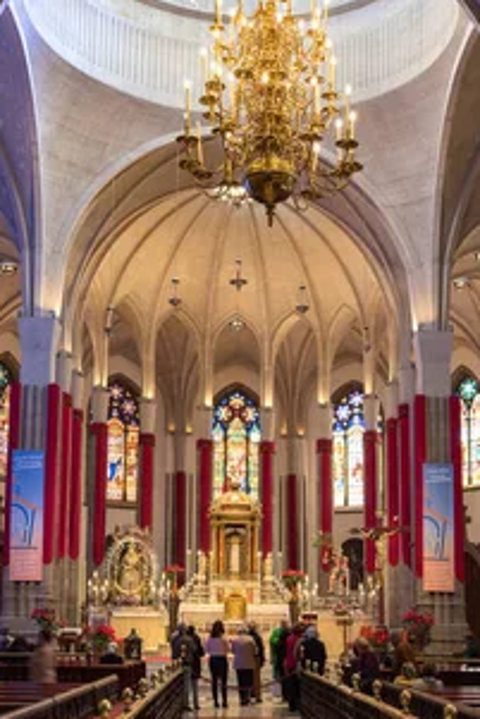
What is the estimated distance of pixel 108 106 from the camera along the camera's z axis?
73.6ft

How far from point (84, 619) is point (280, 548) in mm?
9997

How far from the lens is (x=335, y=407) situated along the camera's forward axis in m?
35.9

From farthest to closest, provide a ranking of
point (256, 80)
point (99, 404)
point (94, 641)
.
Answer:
point (99, 404), point (94, 641), point (256, 80)

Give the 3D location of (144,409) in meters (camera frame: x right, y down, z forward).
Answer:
(-2.64, 1.41, 31.11)

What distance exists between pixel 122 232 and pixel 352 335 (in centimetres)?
901

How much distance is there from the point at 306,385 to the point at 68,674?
74.8ft

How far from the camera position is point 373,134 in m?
22.7

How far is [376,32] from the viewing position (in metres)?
22.9

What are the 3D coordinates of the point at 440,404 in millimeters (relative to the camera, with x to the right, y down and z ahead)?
(3839, 868, 21125)

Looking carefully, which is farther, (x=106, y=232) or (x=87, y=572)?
(x=87, y=572)

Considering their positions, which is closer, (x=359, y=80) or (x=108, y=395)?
(x=359, y=80)

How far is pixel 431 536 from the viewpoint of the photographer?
1861cm

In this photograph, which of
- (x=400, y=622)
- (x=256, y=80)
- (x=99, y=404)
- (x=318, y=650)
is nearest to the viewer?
(x=256, y=80)

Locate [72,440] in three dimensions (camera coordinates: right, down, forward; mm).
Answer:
(-3771, 1854, 25410)

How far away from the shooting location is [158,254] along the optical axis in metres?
30.7

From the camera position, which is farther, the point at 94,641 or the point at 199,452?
the point at 199,452

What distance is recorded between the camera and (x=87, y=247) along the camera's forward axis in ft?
78.9

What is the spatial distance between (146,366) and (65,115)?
10369mm

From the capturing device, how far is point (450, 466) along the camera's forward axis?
19.4 metres

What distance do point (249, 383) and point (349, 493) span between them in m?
5.17

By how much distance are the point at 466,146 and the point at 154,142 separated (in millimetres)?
6376

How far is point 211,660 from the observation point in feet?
50.4
